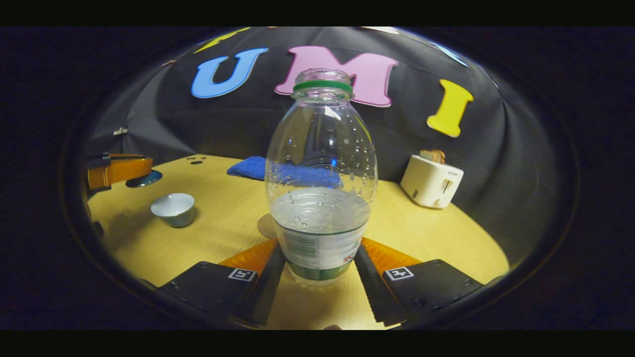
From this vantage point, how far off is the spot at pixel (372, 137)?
Roughly 18.8 inches.
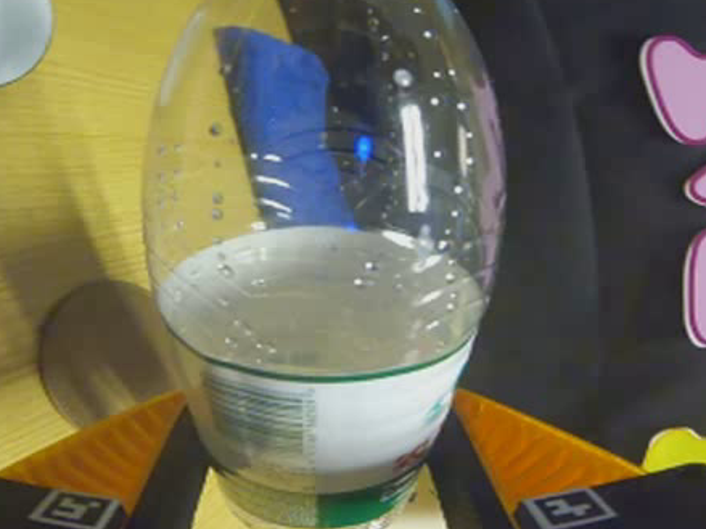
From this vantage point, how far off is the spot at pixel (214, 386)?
Roughly 3.7 inches.
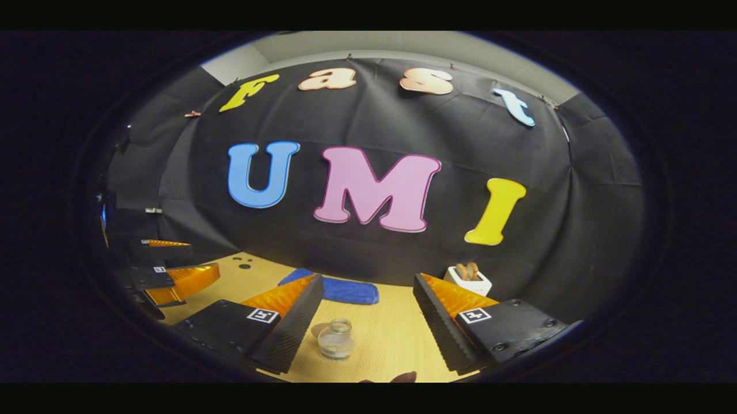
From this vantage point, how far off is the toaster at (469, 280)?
Roughly 19.0 inches.
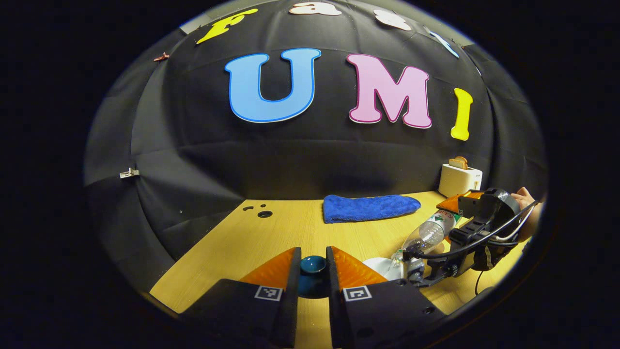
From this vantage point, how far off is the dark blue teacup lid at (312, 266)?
Roughly 4.4 inches.
